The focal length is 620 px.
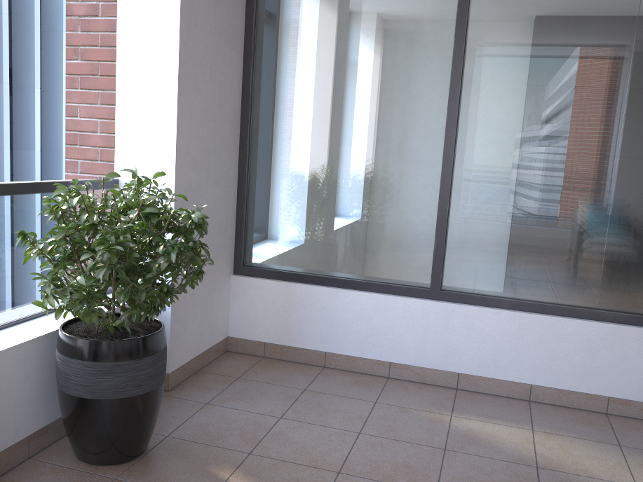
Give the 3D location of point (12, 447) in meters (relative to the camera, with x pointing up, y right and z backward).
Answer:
(-0.81, -1.21, -2.41)

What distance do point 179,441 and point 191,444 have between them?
6 centimetres

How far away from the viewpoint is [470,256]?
3562 mm

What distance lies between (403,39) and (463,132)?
0.62 metres

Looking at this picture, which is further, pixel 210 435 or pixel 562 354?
pixel 562 354

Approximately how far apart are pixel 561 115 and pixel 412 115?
791 mm

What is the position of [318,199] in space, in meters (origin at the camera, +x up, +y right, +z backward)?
(0.25, -0.02, -3.77)

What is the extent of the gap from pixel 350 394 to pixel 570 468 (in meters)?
1.16

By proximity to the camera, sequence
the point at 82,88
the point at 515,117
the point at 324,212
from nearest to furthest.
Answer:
1. the point at 82,88
2. the point at 515,117
3. the point at 324,212

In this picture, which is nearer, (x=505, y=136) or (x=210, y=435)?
(x=210, y=435)

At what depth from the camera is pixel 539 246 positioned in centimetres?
346

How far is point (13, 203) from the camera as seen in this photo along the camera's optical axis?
8.36 ft

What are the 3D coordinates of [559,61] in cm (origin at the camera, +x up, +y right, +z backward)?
(95, 126, -332)

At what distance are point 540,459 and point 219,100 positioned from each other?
8.12 ft

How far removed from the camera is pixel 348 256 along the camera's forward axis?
3761mm

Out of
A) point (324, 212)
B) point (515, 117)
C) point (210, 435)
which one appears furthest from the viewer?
point (324, 212)

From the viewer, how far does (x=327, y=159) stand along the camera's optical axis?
3.73 metres

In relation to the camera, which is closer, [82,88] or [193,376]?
[82,88]

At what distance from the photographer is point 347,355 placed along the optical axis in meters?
3.77

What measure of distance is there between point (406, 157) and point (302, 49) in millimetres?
891

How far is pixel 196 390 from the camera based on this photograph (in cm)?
332

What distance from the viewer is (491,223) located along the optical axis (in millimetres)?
3512

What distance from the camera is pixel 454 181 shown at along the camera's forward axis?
354 cm
